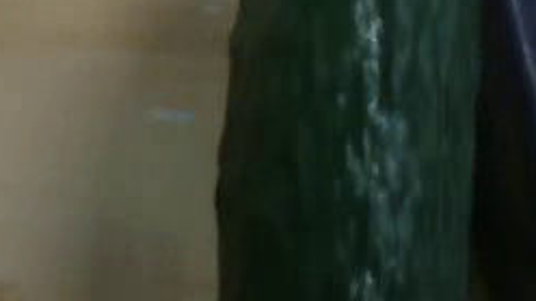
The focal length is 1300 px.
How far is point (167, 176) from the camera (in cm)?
26.0
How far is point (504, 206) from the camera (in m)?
0.246
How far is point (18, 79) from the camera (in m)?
0.263
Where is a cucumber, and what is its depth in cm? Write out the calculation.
Position in the image: (349, 133)
Opposite edges: (220, 168), (472, 182)
Size in pixels = sqrt((472 - 220)^2 + (182 - 168)^2) = 252 px
Actual size: about 3.2 cm
Depth = focal length * actual size / size in pixels = 1300 * 3.2 / 252 = 16.5 cm
